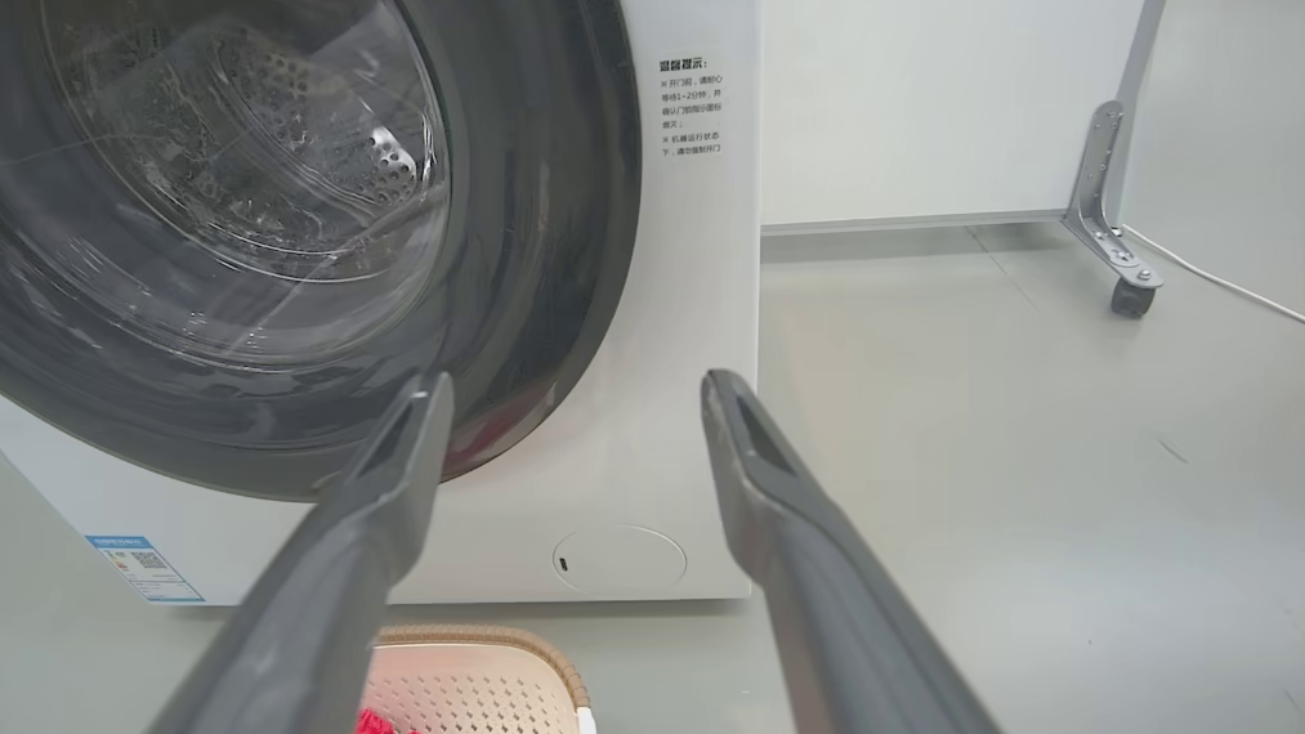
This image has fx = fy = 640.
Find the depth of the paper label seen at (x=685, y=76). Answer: about 303 millimetres
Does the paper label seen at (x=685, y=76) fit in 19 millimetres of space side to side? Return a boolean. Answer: false
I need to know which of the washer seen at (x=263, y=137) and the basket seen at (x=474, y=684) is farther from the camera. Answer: the basket
